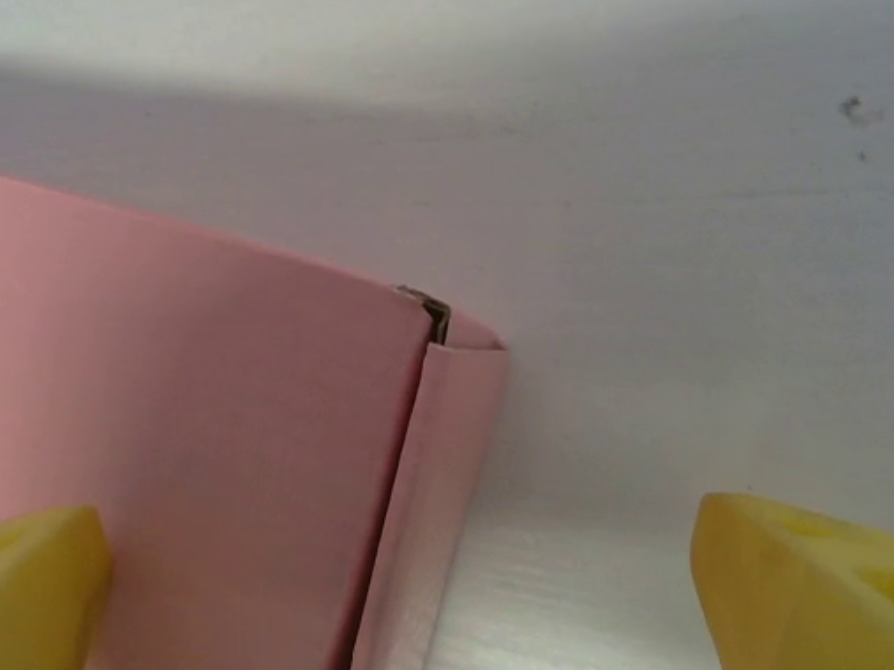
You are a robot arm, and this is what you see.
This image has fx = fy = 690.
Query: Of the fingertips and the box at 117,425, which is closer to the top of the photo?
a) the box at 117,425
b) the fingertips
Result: a) the box at 117,425
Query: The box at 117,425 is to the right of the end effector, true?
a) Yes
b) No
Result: b) No
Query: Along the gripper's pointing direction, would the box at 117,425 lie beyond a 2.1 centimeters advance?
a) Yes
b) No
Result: b) No
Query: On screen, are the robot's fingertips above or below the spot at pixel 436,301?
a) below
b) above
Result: a) below
